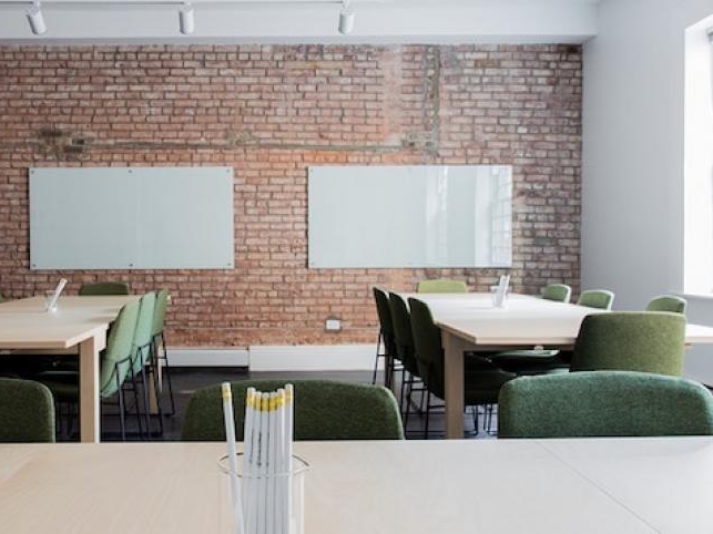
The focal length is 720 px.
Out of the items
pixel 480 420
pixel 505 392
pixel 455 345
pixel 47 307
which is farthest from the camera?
pixel 480 420

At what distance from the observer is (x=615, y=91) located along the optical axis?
6.98 meters

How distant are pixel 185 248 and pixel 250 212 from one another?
0.75 meters

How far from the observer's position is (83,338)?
10.4 feet

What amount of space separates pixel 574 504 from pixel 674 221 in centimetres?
545

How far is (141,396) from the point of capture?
577 cm

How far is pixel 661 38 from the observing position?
629 centimetres

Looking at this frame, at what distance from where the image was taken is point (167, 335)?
7.13 m

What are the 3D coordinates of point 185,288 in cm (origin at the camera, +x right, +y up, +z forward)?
(-173, -22, 715)

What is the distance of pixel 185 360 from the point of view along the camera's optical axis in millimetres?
7130

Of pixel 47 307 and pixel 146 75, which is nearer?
pixel 47 307

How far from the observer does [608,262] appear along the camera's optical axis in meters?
7.25

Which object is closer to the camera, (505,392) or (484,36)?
(505,392)

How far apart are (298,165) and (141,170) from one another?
1.58 metres

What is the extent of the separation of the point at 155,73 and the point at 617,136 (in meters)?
4.44

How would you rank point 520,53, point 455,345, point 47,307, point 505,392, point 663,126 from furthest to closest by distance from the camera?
1. point 520,53
2. point 663,126
3. point 47,307
4. point 455,345
5. point 505,392

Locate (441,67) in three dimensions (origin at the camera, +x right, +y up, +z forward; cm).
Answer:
(84, 202, 745)

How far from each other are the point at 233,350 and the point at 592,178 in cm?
396

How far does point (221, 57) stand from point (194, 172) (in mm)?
1190

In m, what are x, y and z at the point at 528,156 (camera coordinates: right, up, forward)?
(1.72, 1.12, 7.60)

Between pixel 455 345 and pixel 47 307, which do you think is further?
pixel 47 307

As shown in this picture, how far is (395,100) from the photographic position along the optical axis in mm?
7370

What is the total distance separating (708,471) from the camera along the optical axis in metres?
1.42
